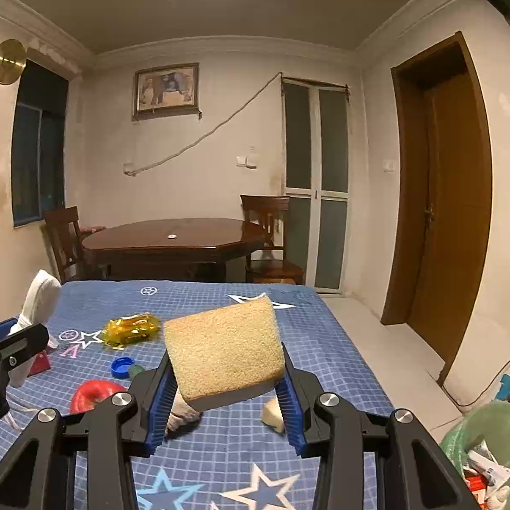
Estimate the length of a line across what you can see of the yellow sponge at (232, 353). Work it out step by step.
True size ≈ 4.2 cm
Edges: (173, 369), (280, 341)
Size in the image = √((280 − 173)² + (369 − 341)²) = 111 px
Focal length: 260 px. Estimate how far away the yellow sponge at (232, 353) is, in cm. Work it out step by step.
Distance from the camera = focal length × true size ÷ size in the image = 260 × 4.2 ÷ 111 = 9.8 cm
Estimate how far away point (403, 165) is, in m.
1.42
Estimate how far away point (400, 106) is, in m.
1.26
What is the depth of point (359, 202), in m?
2.08
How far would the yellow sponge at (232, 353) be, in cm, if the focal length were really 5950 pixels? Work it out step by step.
Distance from the camera = focal length × true size ÷ size in the image = 5950 × 4.2 ÷ 111 = 225.1 cm
